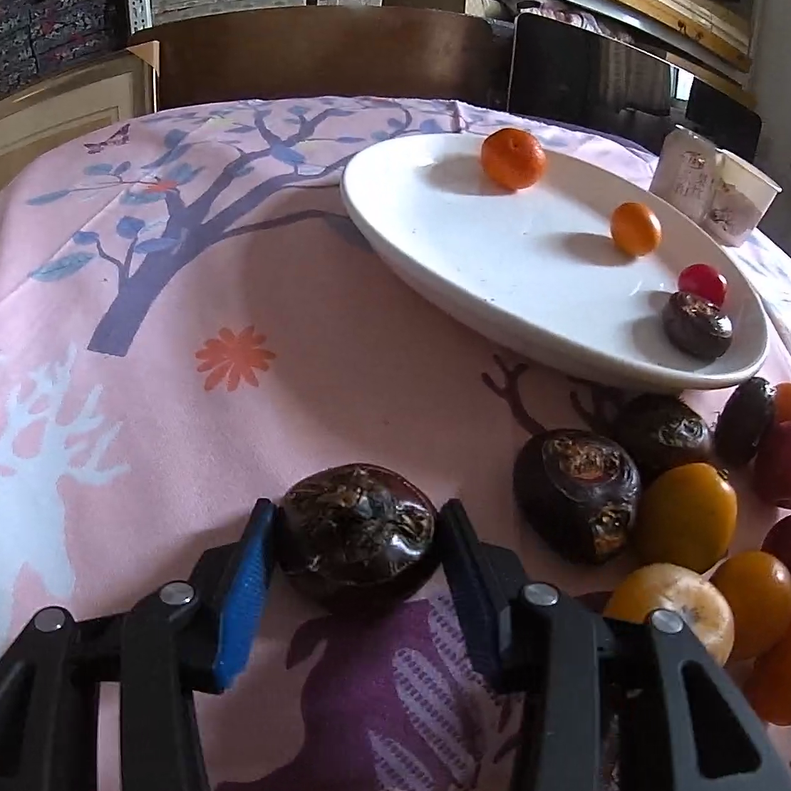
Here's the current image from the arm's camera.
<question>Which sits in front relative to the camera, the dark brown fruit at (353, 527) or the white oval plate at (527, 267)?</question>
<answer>The dark brown fruit.</answer>
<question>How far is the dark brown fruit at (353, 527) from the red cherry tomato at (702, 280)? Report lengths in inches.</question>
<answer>Approx. 9.3 in.</answer>
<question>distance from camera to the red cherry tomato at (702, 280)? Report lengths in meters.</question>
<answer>Approx. 0.185 m.</answer>
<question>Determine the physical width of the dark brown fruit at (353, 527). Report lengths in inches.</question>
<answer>Approx. 1.5 in.</answer>
